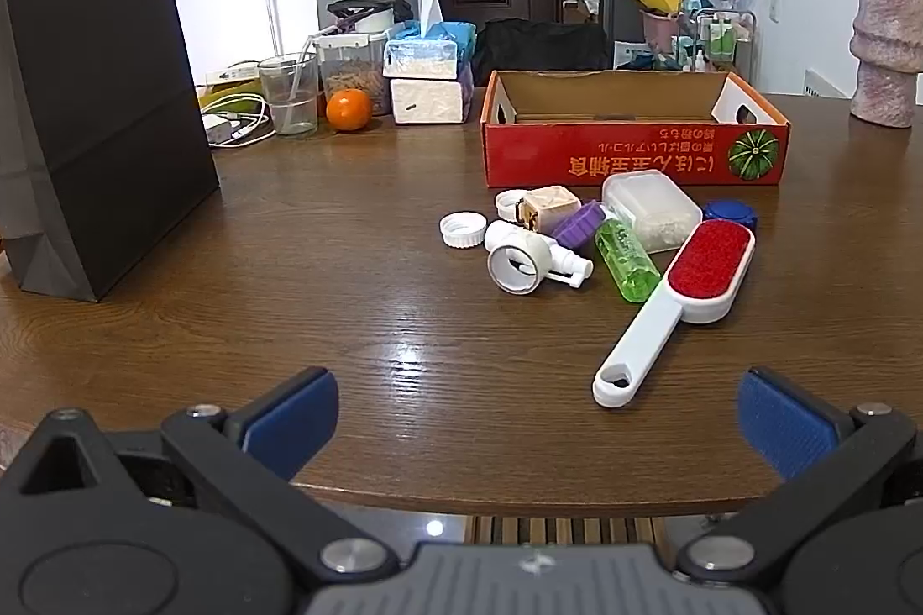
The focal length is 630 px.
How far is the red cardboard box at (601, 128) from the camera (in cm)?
66.9
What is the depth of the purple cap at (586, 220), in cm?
52.7
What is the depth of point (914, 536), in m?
0.055
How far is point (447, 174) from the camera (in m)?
0.698
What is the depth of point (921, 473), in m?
0.078
